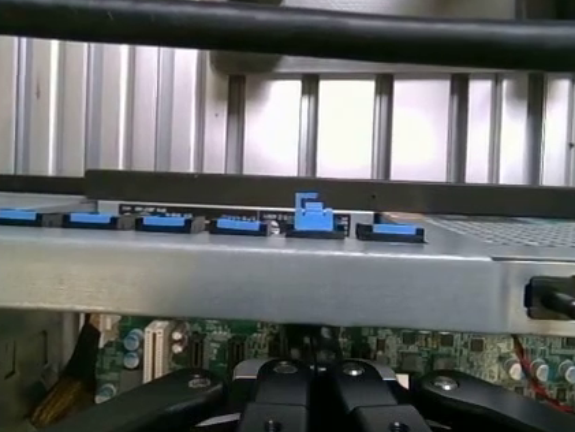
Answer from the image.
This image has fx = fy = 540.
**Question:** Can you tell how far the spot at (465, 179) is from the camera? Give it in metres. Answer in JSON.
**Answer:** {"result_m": 0.287}

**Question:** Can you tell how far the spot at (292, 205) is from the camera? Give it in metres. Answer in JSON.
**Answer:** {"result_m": 0.274}

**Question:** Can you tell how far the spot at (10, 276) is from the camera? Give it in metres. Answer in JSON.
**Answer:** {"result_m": 0.120}

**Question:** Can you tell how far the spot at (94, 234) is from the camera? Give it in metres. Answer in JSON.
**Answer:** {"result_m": 0.130}

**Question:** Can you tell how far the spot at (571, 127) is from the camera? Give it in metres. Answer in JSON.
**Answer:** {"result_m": 0.285}

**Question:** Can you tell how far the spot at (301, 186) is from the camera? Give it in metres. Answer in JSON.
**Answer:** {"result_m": 0.275}

